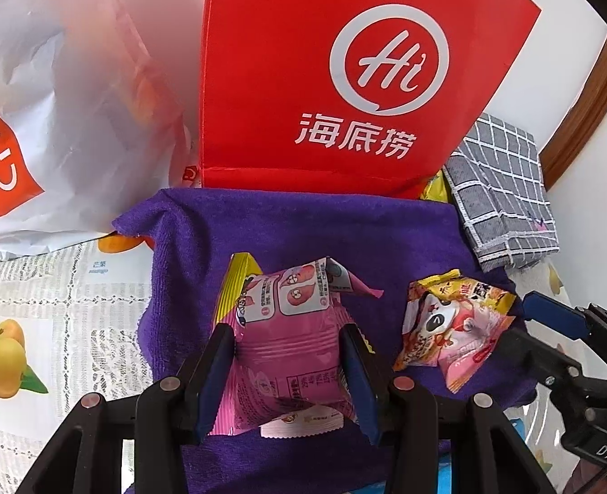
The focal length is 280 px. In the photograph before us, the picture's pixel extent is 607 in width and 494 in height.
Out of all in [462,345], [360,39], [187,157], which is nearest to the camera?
[360,39]

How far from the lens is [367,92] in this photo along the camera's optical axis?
0.16 meters

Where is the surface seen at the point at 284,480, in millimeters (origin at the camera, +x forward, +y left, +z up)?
(116, 8, -131)

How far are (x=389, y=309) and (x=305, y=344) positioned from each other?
0.461 feet

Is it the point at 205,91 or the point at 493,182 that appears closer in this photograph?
the point at 205,91

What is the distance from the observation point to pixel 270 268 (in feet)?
0.69

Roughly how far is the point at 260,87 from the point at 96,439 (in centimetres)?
17.6

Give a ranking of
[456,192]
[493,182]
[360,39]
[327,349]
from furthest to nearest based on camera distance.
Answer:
[493,182], [456,192], [360,39], [327,349]

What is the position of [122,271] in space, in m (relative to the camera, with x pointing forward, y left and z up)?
(0.177, 0.136, -0.017)

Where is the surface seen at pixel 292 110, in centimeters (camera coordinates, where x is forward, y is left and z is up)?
(16.3, 0.6, 8.8)

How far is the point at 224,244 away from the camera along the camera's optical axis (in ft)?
0.68

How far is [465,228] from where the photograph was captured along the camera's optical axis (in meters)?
0.26

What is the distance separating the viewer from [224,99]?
0.14 meters

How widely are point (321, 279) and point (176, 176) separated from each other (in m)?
0.17

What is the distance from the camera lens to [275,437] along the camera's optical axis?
0.14 metres

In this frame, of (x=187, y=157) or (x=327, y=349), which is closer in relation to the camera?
(x=327, y=349)

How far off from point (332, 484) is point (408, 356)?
0.347 feet

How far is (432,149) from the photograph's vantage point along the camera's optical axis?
0.706 ft

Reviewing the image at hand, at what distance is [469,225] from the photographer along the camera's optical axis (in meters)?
0.25

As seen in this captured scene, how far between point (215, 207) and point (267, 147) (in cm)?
5.8

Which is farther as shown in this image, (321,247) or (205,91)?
(321,247)

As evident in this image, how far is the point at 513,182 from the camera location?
0.34 metres

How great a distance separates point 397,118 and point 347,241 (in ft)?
0.37
